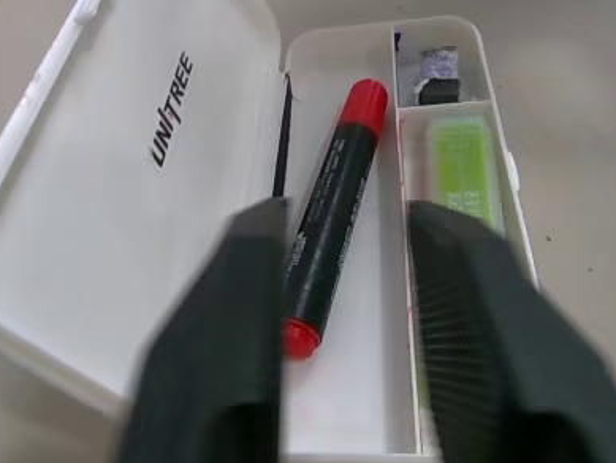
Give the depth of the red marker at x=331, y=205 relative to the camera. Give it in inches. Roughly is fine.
Roughly 9 inches from the viewpoint.
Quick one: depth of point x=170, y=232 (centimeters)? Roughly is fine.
Its depth is about 19 centimeters.
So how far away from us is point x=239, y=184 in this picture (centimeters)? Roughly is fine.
Its depth is about 24 centimeters.
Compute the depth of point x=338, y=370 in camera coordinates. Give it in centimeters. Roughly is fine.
Roughly 20 centimeters from the viewpoint.
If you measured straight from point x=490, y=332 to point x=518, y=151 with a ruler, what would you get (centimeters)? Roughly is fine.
roughly 19 centimeters
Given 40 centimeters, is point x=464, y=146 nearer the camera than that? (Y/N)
Y
